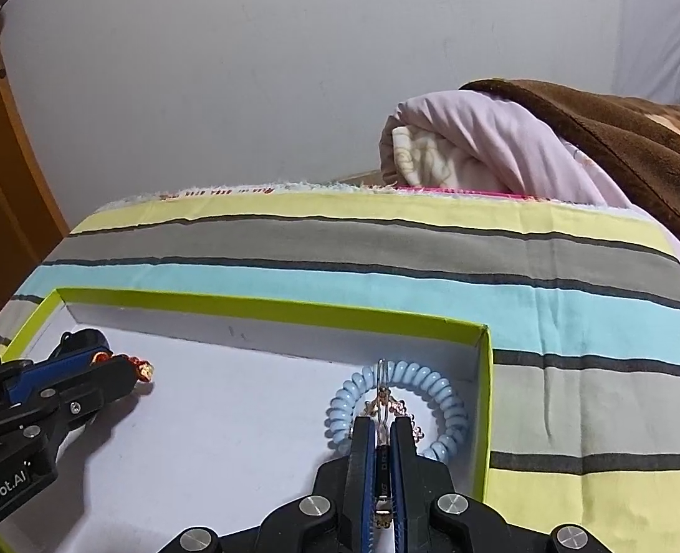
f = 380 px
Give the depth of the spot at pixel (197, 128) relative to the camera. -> Around 108.3 centimetres
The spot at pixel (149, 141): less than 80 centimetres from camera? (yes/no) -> No
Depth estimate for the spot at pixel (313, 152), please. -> Around 121.6 centimetres
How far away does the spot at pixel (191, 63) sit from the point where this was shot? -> Around 95.3 centimetres
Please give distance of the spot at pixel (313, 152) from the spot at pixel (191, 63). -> Around 49.8 centimetres
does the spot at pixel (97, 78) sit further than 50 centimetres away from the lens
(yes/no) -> Yes
